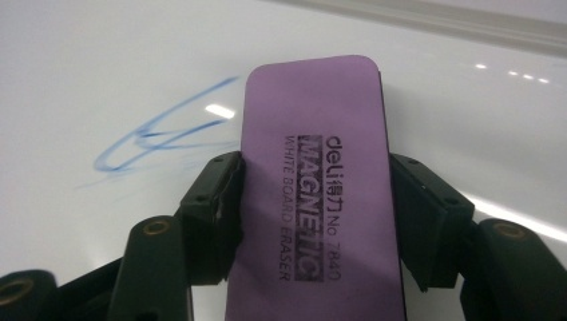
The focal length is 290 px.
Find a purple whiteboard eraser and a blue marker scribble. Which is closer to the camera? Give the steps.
Purple whiteboard eraser: pixel (316, 270), depth ≈ 7.7 cm
Blue marker scribble: pixel (142, 134), depth ≈ 14.6 cm
Depths: 7.7 < 14.6
Closer to the camera: purple whiteboard eraser
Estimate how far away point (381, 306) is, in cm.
7.3
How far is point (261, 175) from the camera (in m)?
0.089
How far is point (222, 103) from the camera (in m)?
0.145
